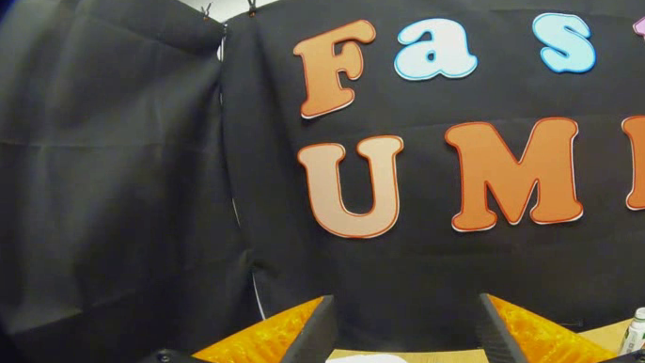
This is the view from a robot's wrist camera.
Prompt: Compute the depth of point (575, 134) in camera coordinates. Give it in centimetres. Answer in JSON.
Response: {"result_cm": 55.1}

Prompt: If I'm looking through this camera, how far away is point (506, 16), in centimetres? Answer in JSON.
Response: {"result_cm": 63.3}

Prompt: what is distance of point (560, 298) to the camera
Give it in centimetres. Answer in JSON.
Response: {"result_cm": 56.2}

